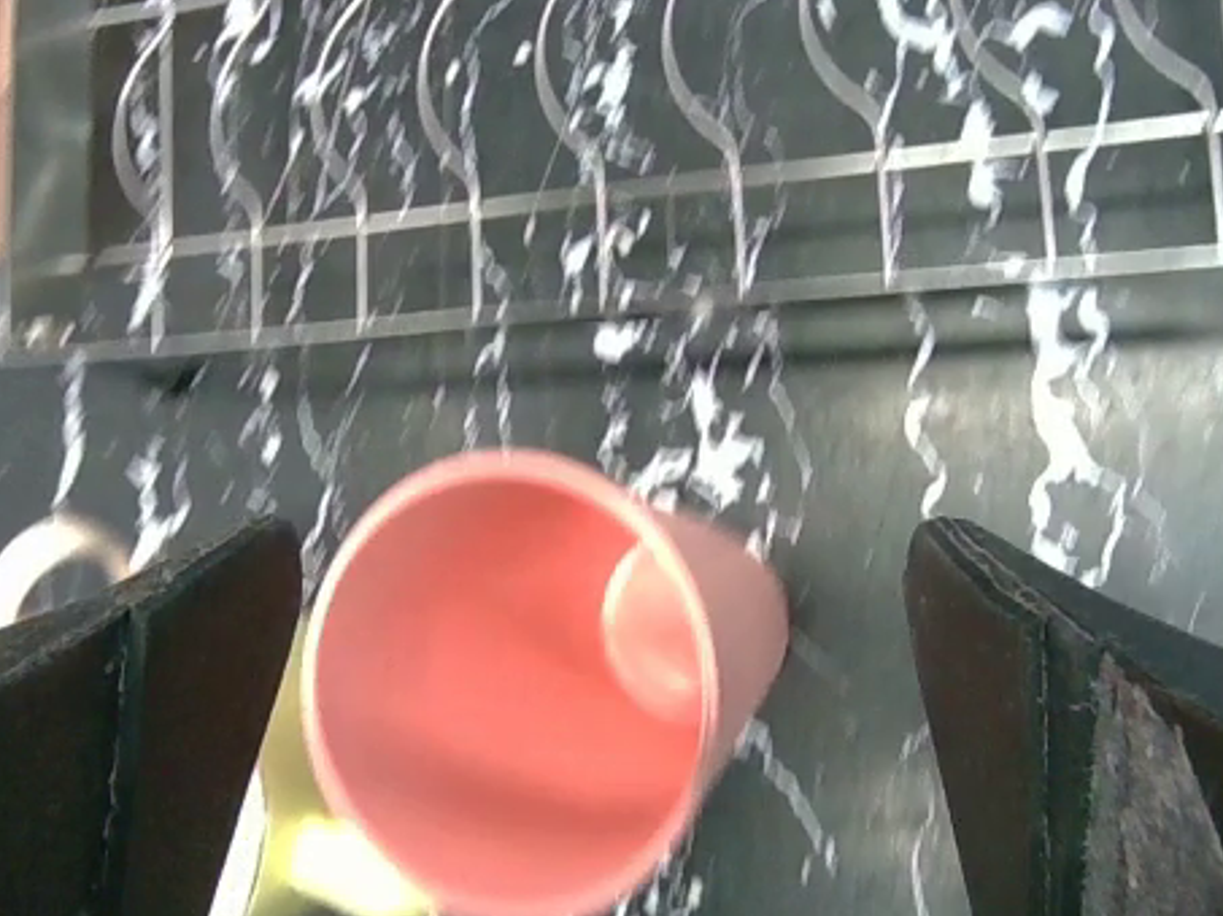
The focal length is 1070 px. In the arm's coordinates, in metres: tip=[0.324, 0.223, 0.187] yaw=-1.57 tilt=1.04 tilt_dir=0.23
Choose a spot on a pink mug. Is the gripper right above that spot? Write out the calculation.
Pink mug: pixel (541, 652)
Where the gripper would land: (833, 539)
Offset right in the picture: about -0.072 m
Offset up in the picture: about -0.030 m
Picture right, in the arm's axes = (cos(yaw), sin(yaw)) = (cos(-1.57), sin(-1.57)) = (0.001, -1.000)
Picture up, in the arm's axes = (-sin(yaw), cos(yaw)) = (1.000, 0.001)
Move = offset right * picture right + offset up * picture up = -0.072 * (0.001, -1.000) + (-0.030) * (1.000, 0.001) = (-0.030, 0.072) m
Goal = tip + move = (0.324, 0.223) + (-0.030, 0.072) = (0.294, 0.295) m
Length of the move = sqrt((-0.030)^2 + 0.072^2) = 0.078 m
Lined up (within 0.02 m)? 0.078 >= 0.02, so no
